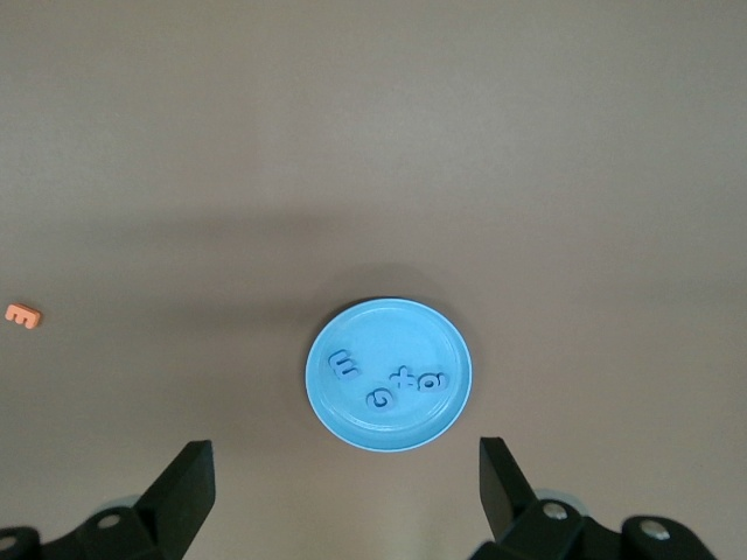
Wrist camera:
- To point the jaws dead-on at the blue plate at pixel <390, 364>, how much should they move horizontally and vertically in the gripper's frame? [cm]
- Move the gripper 3.1 cm right and 8.5 cm down.
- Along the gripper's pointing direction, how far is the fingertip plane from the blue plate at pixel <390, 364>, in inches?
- 14.8 in along the approach axis.
